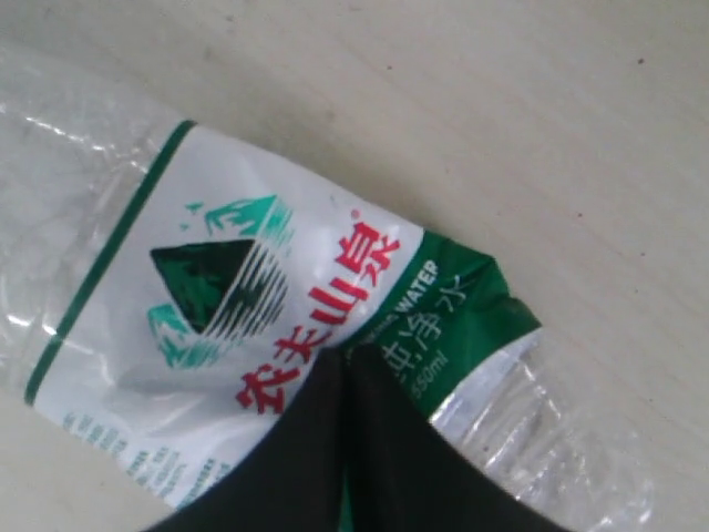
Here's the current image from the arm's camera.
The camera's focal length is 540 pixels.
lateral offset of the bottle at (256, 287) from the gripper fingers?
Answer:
1.8 cm to the left
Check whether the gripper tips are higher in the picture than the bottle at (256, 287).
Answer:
no
